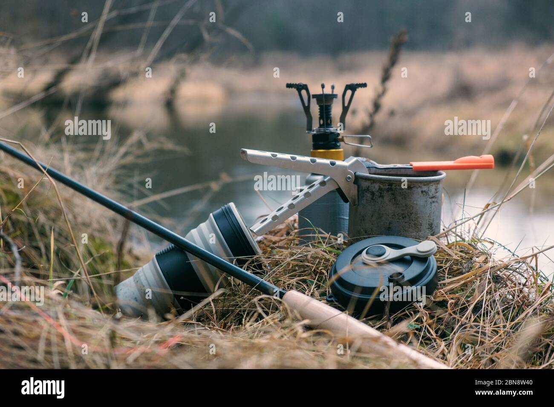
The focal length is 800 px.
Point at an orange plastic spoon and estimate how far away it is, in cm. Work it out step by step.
Position in the image: (455, 164)
Opposite edges: (412, 167), (493, 161)
Size in pixels = √((493 − 412)² + (167 − 161)²) = 81 px
Actual size ≈ 9.5 cm
Distance from the camera = focal length × actual size / size in pixels = 800 × 9.5 / 81 = 93.8 cm
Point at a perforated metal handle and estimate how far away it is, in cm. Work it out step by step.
Position in the image: (315, 167)
Opposite edges: (240, 150), (367, 173)
Size in pixels = √((367 − 240)² + (173 − 150)²) = 129 px
Actual size ≈ 14.8 cm
Distance from the camera = focal length × actual size / size in pixels = 800 × 14.8 / 129 = 91.8 cm
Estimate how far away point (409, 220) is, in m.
0.916
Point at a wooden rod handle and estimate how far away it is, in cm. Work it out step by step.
Position in the image: (356, 331)
Opposite edges: (284, 296), (448, 368)
Size in pixels = √((448 − 284)² + (368 − 296)²) = 179 px
Actual size ≈ 17.6 cm
Distance from the camera = focal length × actual size / size in pixels = 800 × 17.6 / 179 = 78.7 cm
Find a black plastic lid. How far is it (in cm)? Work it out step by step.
Position in the image: (382, 278)
Opposite edges: (330, 283), (436, 272)
Size in pixels = √((436 − 330)² + (283 − 272)²) = 107 px
Actual size ≈ 11.1 cm
Distance from the camera = focal length × actual size / size in pixels = 800 × 11.1 / 107 = 83.0 cm
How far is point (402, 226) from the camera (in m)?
0.919
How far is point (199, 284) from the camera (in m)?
0.909
